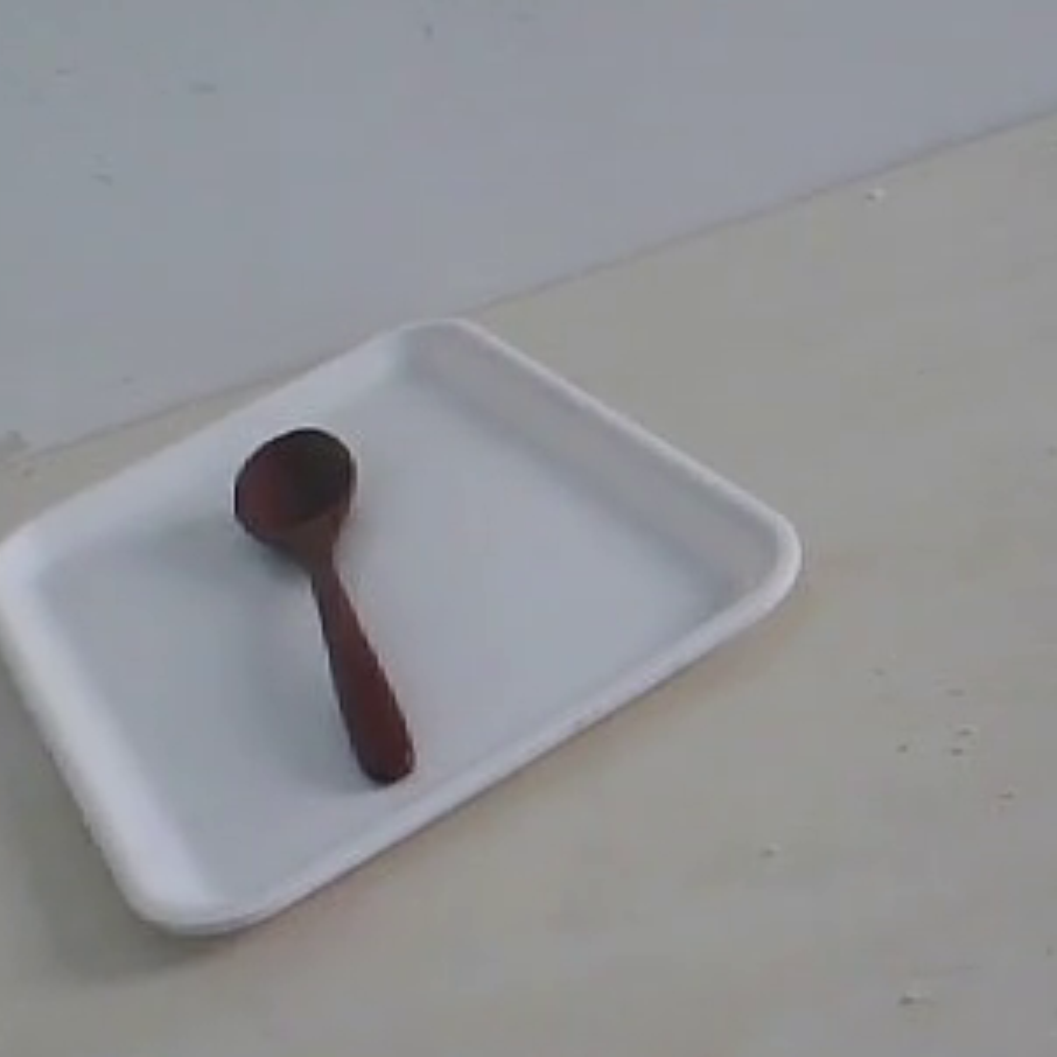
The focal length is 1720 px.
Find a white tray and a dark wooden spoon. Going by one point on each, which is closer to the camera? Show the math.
White tray: pixel (540, 558), depth ≈ 51.0 cm
Dark wooden spoon: pixel (302, 474), depth ≈ 56.5 cm
Compare the depths: 51.0 < 56.5
Closer to the camera: white tray
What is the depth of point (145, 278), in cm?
64.0
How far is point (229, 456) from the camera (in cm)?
61.8
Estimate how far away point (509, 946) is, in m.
0.39
